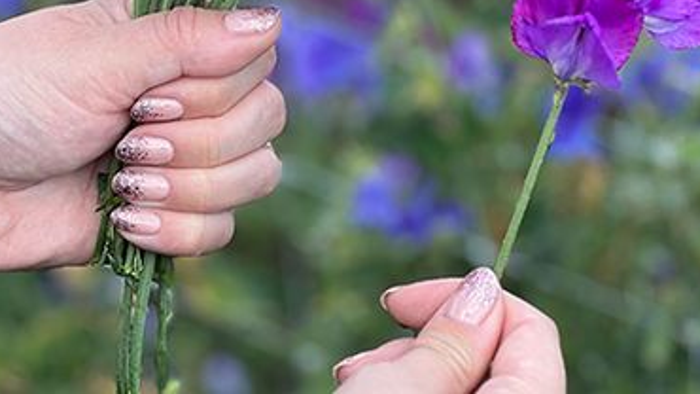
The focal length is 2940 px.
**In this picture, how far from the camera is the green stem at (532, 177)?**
~86.5 centimeters

